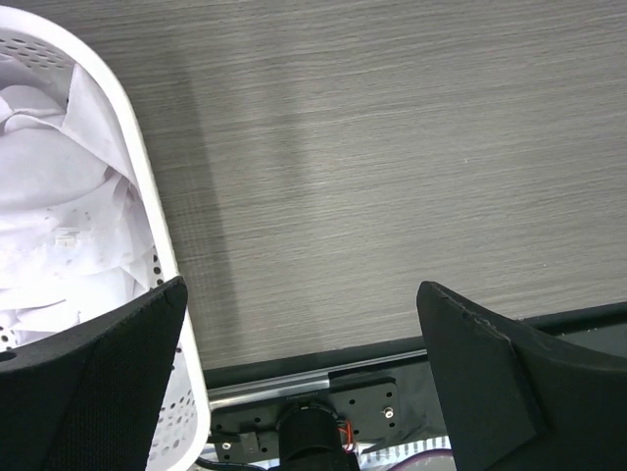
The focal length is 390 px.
For the basket seen at column 49, row 49 to come early in a sideways sweep across the picture, which side should the sweep start on, right or left? Answer: Left
If I flick the basket seen at column 49, row 49 sideways toward whichever left-or-right border of the image is farthest, does it go left or right? Answer: Right
